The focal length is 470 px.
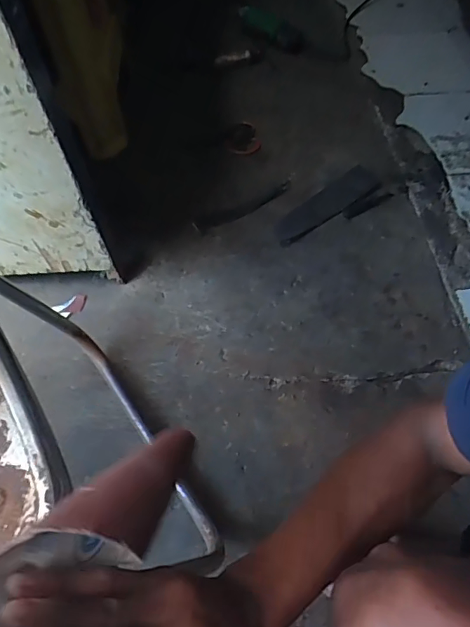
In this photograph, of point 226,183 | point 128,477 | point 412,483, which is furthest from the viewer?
point 226,183

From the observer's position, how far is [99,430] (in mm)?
739

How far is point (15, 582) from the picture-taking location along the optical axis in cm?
25.1

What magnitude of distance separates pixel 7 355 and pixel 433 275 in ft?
2.593

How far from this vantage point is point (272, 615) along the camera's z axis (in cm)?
32.6

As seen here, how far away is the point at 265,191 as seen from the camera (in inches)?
39.19

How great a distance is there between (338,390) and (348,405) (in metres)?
0.029

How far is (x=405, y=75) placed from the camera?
4.052 feet

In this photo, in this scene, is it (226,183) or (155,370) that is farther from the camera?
(226,183)

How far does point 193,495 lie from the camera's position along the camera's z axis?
0.663 m

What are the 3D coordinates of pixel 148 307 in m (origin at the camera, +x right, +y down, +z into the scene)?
(-0.157, -0.011, 0.857)

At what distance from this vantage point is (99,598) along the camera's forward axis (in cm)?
26.3

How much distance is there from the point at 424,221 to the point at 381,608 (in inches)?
34.22

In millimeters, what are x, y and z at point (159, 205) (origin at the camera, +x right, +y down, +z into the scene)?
(-154, -221, 967)

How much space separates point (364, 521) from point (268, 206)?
0.719 meters

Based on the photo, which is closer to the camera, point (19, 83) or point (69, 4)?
point (19, 83)

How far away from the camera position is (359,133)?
1.163 m

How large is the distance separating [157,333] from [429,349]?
0.473 meters

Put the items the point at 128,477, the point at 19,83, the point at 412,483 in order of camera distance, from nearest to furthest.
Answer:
the point at 128,477 → the point at 412,483 → the point at 19,83

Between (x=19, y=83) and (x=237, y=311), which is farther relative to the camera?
(x=237, y=311)

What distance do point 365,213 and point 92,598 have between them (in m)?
0.895

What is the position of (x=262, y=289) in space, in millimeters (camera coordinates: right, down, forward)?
(49, -44, 864)

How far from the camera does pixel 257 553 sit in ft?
1.201
